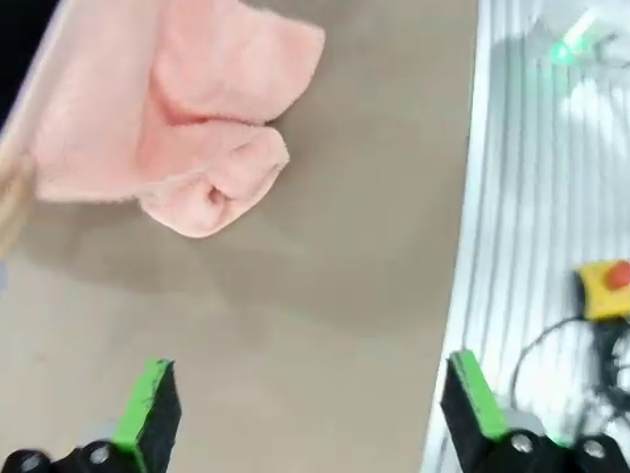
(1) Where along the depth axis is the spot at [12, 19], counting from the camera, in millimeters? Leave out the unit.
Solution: 538
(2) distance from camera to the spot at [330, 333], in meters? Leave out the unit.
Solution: 0.543
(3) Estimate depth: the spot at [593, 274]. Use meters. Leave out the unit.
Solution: 0.621
